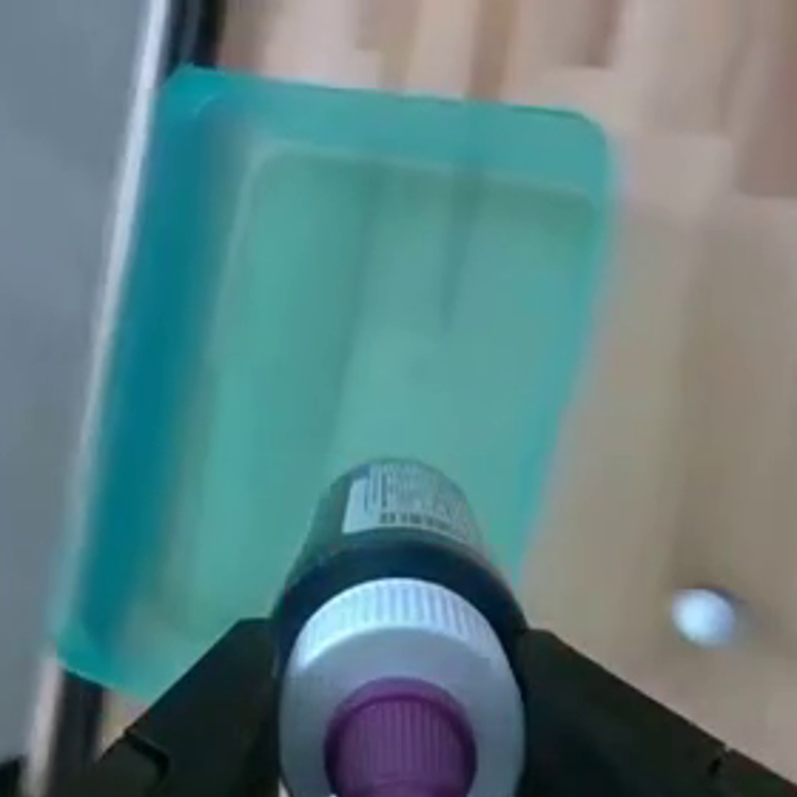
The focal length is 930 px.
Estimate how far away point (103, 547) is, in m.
0.415
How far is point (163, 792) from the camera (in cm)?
6.8
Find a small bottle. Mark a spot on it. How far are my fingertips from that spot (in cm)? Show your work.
Where the fingertips would meet: at (422, 678), depth ≈ 11.0 cm
Small bottle: at (397, 613), depth ≈ 9.4 cm
Ahead = object depth - fingertip depth = 9.4 - 11.0 = -1.6 cm
Right of the fingertips ≈ -0.4 cm
Down from the fingertips ≈ -0.9 cm
Straight-line distance = √(ahead² + right² + down²) = √((-1.6)² + (-0.4)² + (-0.9)²) = 1.9 cm
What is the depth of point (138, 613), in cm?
45.1
